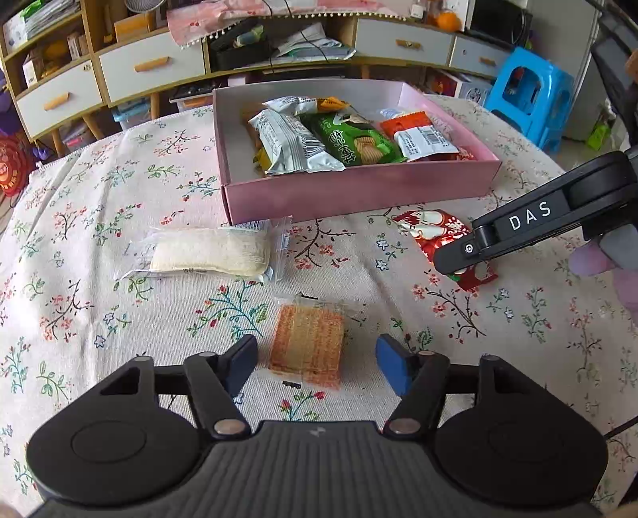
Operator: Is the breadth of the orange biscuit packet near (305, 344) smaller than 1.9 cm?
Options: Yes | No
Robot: No
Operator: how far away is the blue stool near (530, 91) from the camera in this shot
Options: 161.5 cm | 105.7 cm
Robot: 105.7 cm
